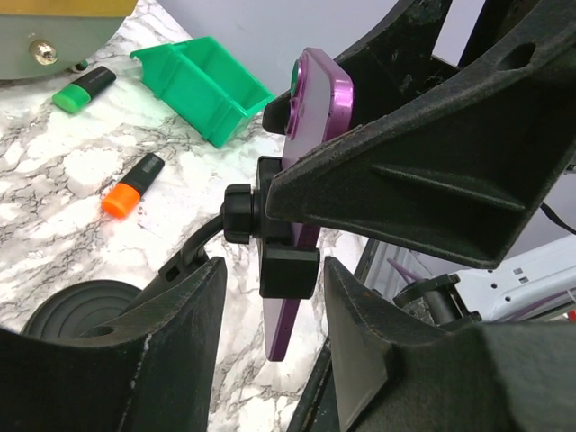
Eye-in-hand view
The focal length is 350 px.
the green highlighter lateral side relative to the gripper: Left
forward TCP travel left to the green highlighter: 11in
range to the phone from gripper tips: 3in
sideways offset of the orange marker from fingertips: Left 6in
the orange marker depth value: 14in
